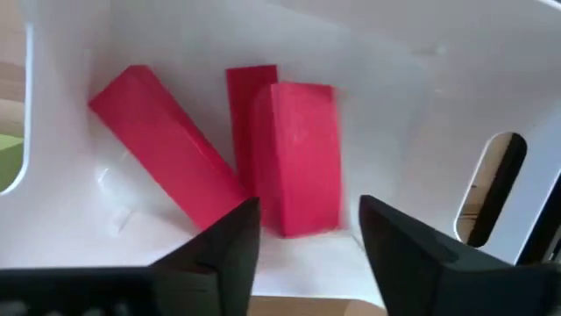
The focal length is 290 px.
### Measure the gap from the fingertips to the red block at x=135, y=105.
About 9.2 cm.

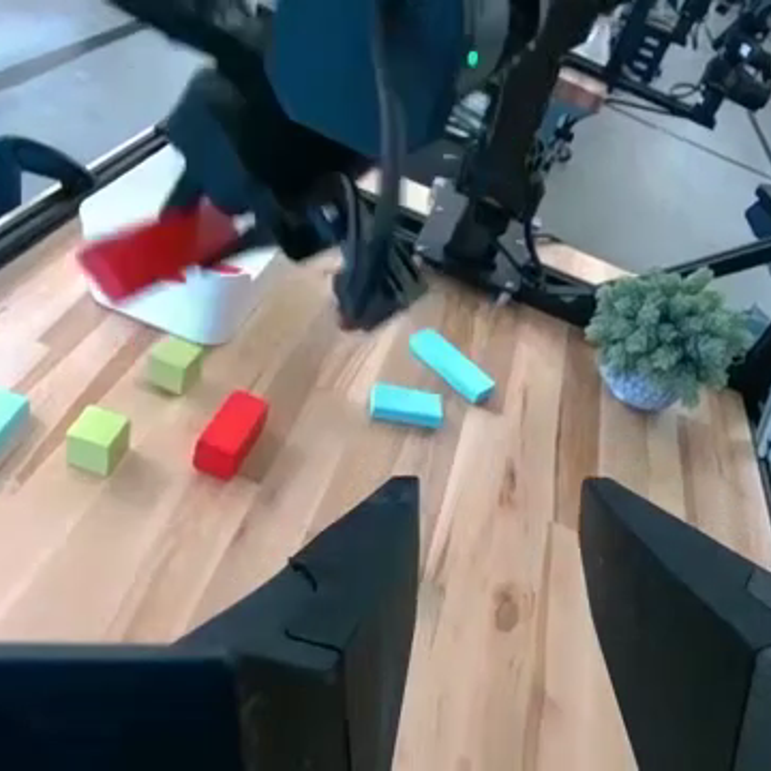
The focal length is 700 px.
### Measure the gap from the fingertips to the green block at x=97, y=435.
About 40.8 cm.

